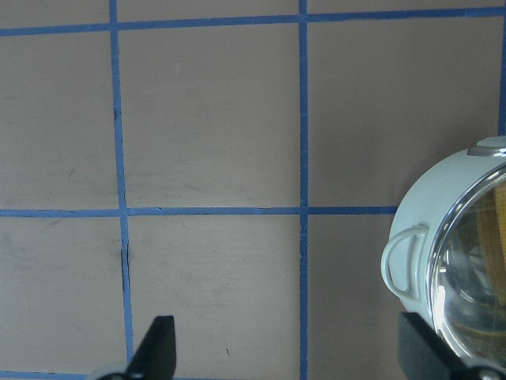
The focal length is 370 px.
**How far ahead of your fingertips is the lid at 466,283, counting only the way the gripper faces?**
0.256 m

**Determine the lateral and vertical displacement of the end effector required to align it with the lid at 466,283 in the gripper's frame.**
right: 0.233 m, down: 0.077 m

